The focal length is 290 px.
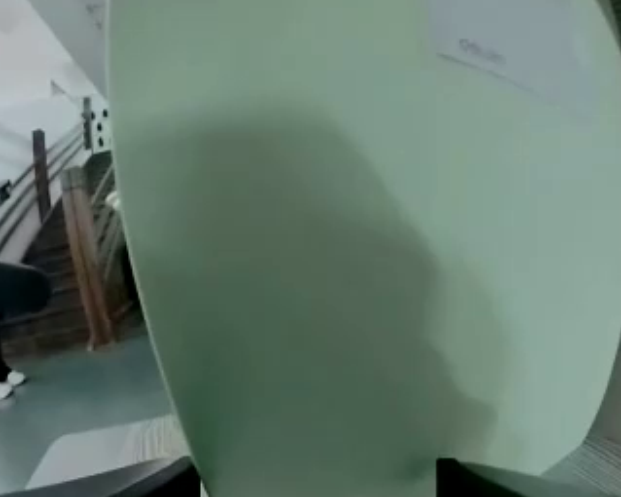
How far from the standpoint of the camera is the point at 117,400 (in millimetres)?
1315

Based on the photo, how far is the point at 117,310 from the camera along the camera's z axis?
2286 millimetres

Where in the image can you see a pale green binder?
(353, 172)

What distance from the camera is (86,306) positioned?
1.888 metres

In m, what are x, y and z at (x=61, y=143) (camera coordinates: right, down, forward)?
(-2.276, -1.096, 2.307)

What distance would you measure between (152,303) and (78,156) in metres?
3.160

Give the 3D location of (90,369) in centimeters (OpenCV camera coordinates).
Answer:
(-158.1, 77.8, 168.9)

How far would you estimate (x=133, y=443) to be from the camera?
0.658ft

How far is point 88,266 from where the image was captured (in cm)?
195.8

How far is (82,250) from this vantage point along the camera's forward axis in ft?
6.406

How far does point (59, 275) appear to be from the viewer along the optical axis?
6.602 ft

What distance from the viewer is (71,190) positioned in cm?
198.0
